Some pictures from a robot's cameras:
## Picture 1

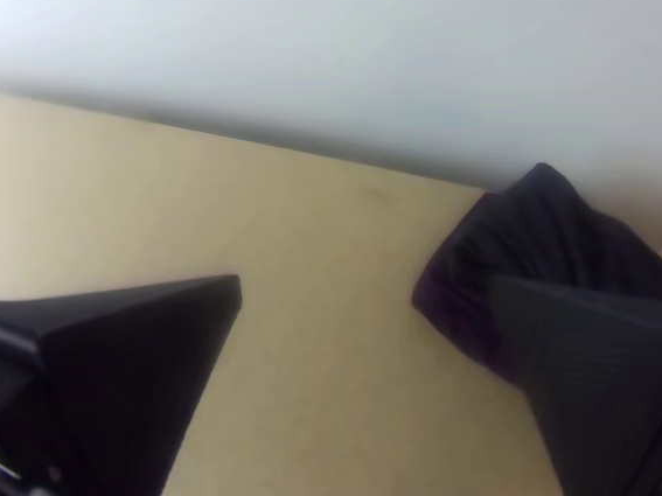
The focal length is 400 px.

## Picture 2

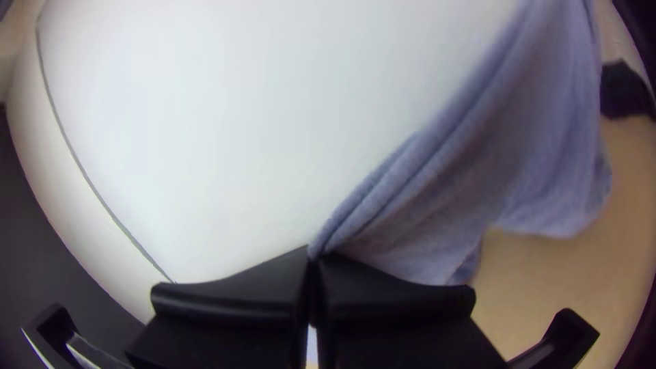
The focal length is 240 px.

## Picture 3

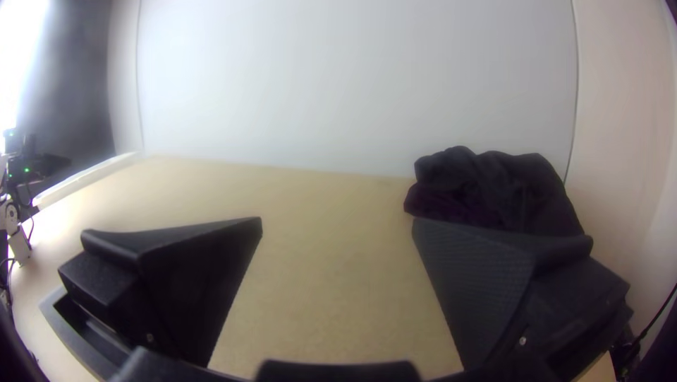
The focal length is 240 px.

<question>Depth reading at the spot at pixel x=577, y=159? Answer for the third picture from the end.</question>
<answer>50.6 cm</answer>
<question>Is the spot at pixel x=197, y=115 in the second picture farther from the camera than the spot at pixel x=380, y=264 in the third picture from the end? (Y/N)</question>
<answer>Y</answer>
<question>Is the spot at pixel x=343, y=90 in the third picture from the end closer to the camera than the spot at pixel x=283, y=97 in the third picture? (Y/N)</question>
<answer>Y</answer>
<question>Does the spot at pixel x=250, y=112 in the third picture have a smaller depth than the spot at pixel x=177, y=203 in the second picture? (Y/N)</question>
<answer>N</answer>
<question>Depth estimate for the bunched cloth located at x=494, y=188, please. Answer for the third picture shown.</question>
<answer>28.1 cm</answer>
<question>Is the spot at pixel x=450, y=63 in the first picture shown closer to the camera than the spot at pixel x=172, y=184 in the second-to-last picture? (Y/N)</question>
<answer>Y</answer>
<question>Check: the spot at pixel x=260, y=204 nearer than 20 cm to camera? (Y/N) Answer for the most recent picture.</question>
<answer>N</answer>
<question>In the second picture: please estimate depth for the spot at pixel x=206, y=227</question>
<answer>55.9 cm</answer>
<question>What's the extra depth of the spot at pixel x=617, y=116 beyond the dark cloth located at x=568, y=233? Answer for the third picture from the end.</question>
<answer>15.0 cm</answer>
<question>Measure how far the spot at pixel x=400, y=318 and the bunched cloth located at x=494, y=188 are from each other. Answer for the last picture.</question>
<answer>20.9 cm</answer>
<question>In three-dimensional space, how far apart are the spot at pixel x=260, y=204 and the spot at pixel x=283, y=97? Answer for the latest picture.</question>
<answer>38.1 cm</answer>
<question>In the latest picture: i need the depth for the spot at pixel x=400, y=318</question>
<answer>20.2 cm</answer>
